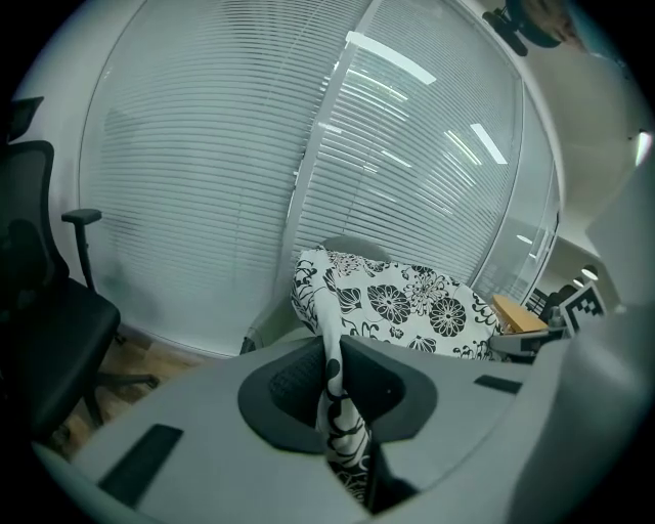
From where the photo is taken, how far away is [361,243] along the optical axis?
393 mm

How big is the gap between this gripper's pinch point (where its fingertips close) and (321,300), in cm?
2.7

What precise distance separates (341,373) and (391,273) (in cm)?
21.1

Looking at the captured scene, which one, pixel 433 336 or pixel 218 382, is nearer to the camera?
pixel 218 382

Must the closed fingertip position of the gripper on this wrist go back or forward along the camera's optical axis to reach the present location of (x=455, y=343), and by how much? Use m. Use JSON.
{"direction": "forward", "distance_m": 0.079}

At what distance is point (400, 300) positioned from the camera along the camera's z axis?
0.758ft

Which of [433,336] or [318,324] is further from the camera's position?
[433,336]

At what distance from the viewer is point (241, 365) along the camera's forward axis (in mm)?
61

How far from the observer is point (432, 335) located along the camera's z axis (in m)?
0.202

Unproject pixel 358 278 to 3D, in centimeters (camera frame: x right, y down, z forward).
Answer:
(4.4, 2.6, 22.3)

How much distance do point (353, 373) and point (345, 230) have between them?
329mm

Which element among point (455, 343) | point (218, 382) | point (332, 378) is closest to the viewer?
point (218, 382)

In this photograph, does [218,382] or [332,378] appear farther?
[332,378]

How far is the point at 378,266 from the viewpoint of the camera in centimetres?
26.4

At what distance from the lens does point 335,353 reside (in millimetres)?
93

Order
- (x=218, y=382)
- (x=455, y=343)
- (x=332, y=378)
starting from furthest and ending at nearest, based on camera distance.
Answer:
(x=455, y=343), (x=332, y=378), (x=218, y=382)

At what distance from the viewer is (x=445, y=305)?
23.4 cm

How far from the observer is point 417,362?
6.3 centimetres

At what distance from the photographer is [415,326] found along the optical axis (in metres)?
0.204

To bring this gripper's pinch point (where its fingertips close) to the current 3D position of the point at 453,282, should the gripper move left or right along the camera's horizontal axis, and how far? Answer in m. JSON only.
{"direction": "right", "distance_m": 0.237}

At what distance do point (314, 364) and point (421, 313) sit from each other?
0.703 feet

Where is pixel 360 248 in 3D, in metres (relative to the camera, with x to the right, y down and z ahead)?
(0.083, -0.034, 0.392)

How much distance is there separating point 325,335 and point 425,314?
212 mm

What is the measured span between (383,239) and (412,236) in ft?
0.323

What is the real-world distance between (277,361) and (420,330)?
0.218 m

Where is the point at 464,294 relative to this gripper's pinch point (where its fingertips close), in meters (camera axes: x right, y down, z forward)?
(0.247, 0.009, 0.123)

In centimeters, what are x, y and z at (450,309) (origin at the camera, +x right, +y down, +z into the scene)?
(21.8, 8.6, 22.7)
